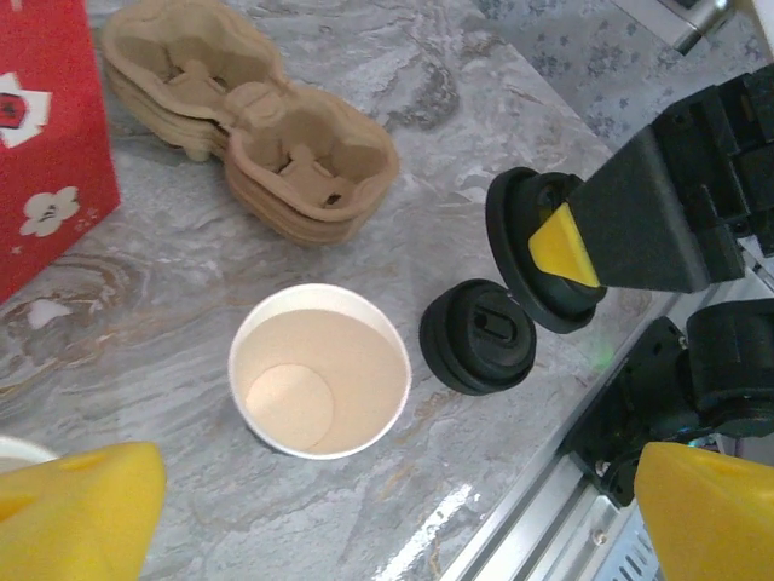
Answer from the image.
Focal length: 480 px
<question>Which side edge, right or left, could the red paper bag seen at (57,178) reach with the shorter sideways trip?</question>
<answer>left</answer>
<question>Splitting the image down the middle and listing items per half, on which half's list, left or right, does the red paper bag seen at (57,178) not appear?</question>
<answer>right</answer>
